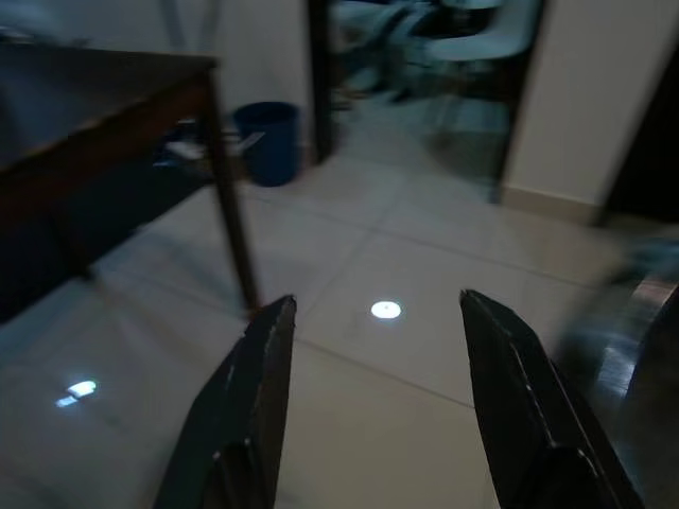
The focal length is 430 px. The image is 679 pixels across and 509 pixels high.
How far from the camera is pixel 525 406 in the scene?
7.4cm

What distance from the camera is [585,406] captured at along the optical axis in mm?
72

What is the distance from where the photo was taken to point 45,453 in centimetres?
86.3

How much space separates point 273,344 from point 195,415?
0.063 ft

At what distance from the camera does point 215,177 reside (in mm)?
873

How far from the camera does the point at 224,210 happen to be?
919mm

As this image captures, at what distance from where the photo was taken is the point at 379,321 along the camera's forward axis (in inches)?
43.35

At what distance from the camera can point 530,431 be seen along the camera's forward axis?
72 mm

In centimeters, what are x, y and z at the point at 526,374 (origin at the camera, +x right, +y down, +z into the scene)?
(3.2, 2.1, 7.6)

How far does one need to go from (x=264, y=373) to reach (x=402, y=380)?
935 mm

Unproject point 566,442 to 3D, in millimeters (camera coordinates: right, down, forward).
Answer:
(34, 29, 66)

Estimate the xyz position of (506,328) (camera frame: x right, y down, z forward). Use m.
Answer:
(0.033, 0.015, 0.087)

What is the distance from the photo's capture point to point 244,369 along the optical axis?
0.078 metres

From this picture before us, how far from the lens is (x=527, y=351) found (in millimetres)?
81
